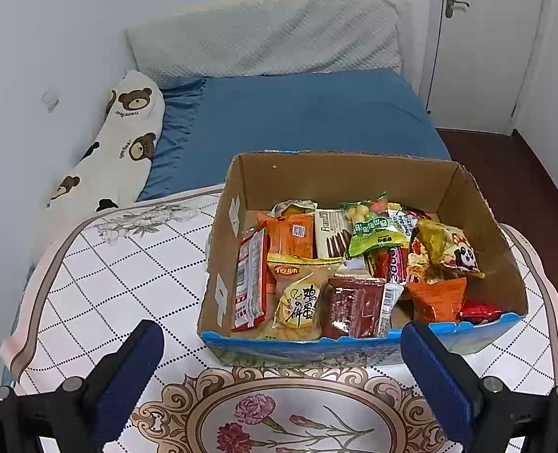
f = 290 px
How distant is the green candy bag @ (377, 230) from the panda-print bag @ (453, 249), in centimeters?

Approximately 9.9 cm.

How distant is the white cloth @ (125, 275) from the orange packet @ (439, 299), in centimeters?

Approximately 40.4 cm.

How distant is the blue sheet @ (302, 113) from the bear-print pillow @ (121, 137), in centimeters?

Approximately 78.2 cm.

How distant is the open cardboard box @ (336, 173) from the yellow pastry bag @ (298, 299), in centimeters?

Approximately 18.5 cm.

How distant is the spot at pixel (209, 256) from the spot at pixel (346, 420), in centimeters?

Approximately 23.9 cm.

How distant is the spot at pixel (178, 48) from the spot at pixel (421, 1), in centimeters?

Approximately 134.3 cm.

